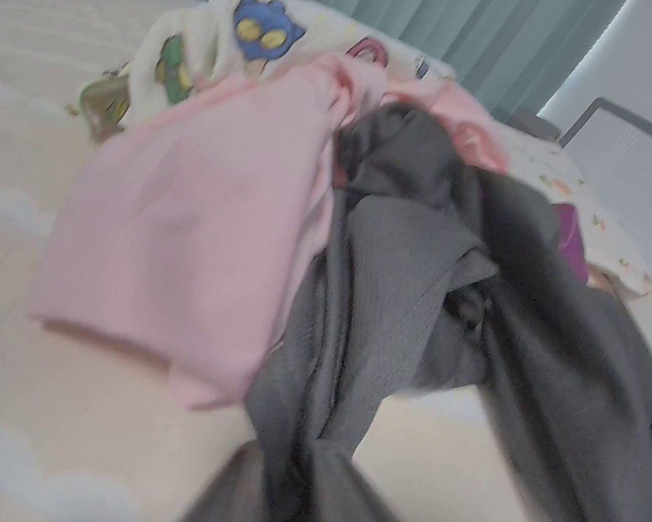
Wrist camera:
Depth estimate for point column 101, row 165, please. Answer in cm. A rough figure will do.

Its depth is about 9 centimetres.

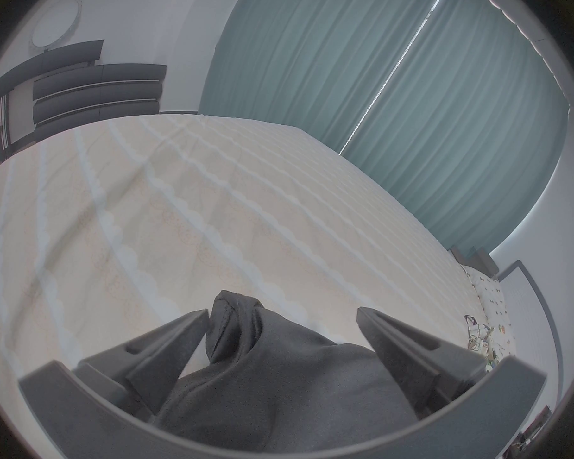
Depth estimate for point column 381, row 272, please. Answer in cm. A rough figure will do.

Its depth is about 26 centimetres.

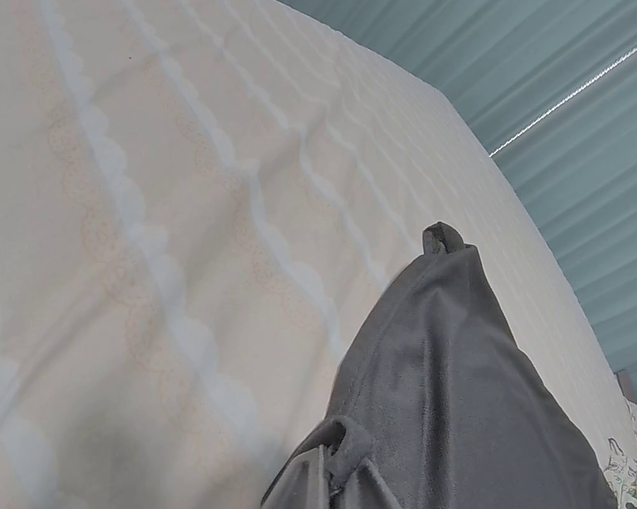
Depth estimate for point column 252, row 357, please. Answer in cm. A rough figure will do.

Its depth is about 15 centimetres.

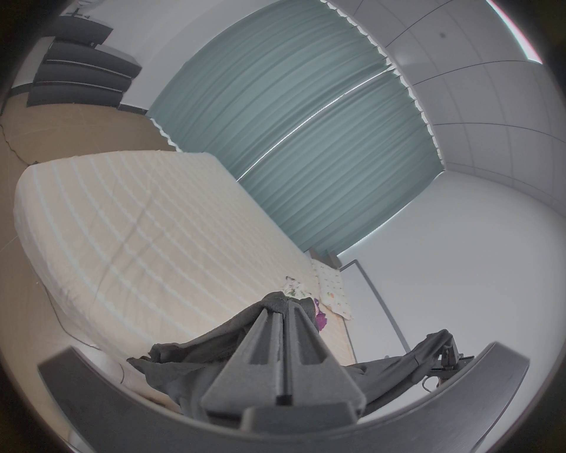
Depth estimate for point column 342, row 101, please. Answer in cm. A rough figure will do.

Its depth is about 135 centimetres.

